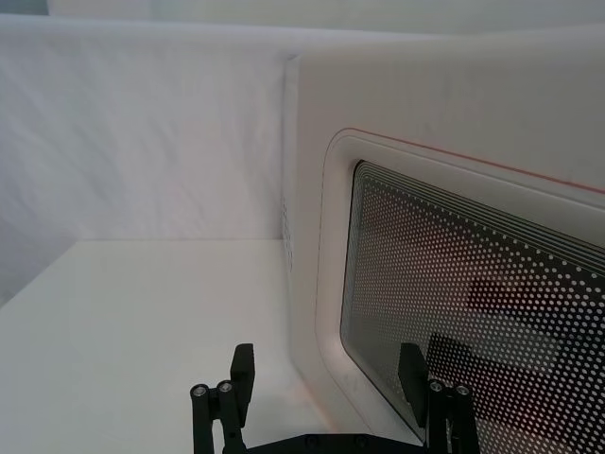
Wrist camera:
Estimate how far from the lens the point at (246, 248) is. 550 mm.
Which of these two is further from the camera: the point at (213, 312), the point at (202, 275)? The point at (202, 275).
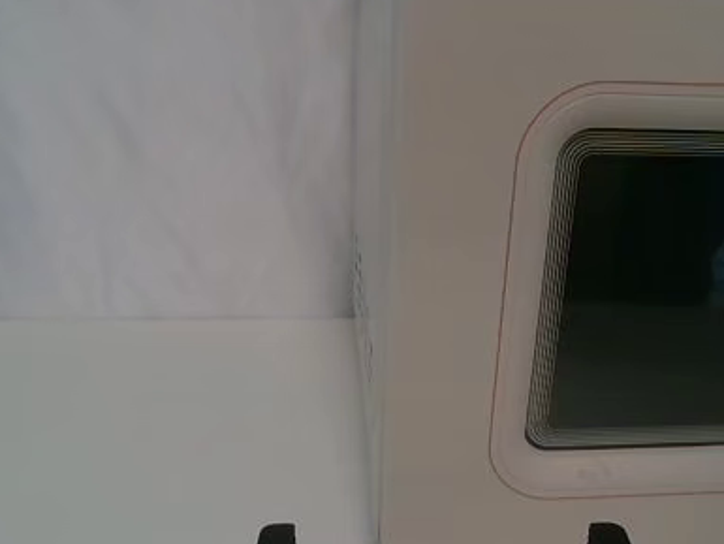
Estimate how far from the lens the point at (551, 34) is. 221 mm.
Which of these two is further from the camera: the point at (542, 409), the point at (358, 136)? The point at (358, 136).
